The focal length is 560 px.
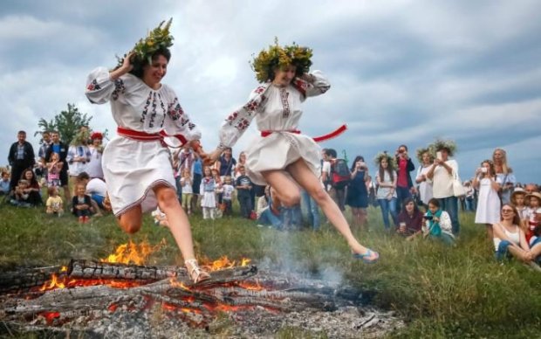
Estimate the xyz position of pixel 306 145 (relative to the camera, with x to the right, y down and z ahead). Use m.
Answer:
(0.43, -0.29, 6.70)

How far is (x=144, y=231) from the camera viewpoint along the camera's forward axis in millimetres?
10125

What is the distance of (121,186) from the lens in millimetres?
5766

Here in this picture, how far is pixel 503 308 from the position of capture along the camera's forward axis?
5539mm

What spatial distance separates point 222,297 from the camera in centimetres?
577

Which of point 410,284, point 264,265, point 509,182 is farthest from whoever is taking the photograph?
point 509,182

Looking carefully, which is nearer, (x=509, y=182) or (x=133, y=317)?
(x=133, y=317)

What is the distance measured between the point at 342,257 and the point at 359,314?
253 cm

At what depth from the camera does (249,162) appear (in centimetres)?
682

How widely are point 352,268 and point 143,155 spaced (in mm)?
3418

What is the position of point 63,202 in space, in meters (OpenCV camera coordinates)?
(-4.97, 0.78, 13.41)

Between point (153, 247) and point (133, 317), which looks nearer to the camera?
point (133, 317)

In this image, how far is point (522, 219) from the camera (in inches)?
371

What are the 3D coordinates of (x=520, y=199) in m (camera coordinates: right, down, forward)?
(4.37, 0.53, 9.79)

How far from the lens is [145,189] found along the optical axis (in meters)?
5.61

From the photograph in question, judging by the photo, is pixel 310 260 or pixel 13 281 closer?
pixel 13 281

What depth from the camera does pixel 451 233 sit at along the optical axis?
10.3 m

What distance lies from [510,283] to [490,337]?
1880 millimetres

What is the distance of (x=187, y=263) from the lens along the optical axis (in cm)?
512

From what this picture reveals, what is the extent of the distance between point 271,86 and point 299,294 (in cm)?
247

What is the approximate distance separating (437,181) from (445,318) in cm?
636

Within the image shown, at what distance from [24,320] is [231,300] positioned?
1936 mm

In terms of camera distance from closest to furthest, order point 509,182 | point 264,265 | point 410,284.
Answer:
point 410,284
point 264,265
point 509,182
